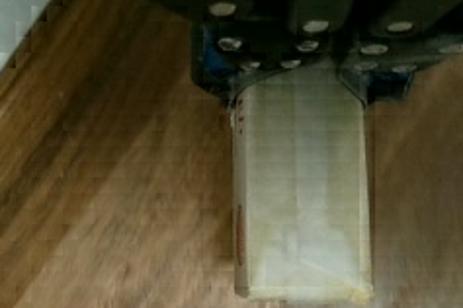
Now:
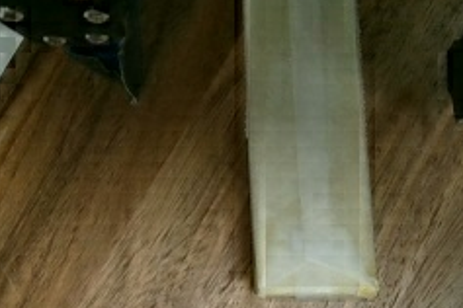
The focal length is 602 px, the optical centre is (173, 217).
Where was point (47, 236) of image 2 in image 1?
[102, 100]
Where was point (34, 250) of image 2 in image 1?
[89, 110]
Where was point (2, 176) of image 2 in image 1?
[69, 49]
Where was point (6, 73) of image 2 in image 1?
out of view
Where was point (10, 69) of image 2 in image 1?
out of view
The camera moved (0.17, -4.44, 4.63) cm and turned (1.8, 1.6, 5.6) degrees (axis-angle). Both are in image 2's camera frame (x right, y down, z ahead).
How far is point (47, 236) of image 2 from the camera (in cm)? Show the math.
Match in image 1: (102, 100)
Lens distortion: small
With the camera's turn undone = (102, 100) rotated by (-1.8, -1.6, -5.6) degrees = (75, 127)
Parallax in y = 127 − 236 = -109 px
Pixels from centre = 127 − 217 = -90 px
Depth = (focal length × move down − pixels from centre × move ahead) / parallax = (602 × (-4.44) − (-90) × 4.63) / (-109) = (-2672.88 − (-416.7)) / (-109) = -2256.18 / (-109) = 20.7 cm
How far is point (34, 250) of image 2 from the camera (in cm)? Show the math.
Match in image 1: (89, 110)
Lens distortion: small
With the camera's turn undone = (89, 110) rotated by (-1.8, -1.6, -5.6) degrees = (63, 138)
Parallax in y = 138 − 250 = -112 px
Pixels from centre = 138 − 217 = -79 px
Depth = (focal length × move down − pixels from centre × move ahead) / parallax = (602 × (-4.44) − (-79) × 4.63) / (-112) = (-2672.88 − (-365.77)) / (-112) = -2307.11 / (-112) = 20.6 cm
